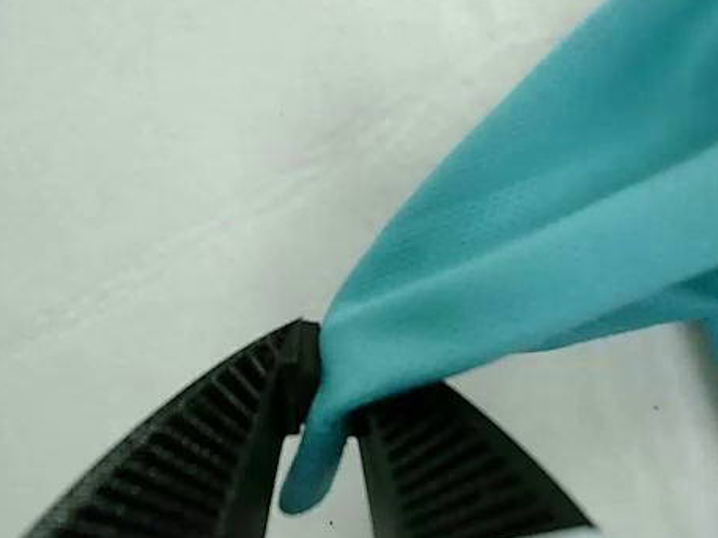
depth separation the spot at <687, 40> to the spot at <270, 191> ... 10.7 centimeters
depth separation the spot at <640, 345> to the spot at <476, 373> ... 2.9 centimeters
depth separation the spot at <595, 266> to the spot at <44, 323> ... 21.9 centimeters
the spot at <440, 60> z distance from camera ... 20.3 centimeters
the spot at <270, 191> to the spot at <687, 40> dist ... 14.6 centimeters
line length the spot at <595, 266> to the spot at <440, 60> ... 10.0 centimeters
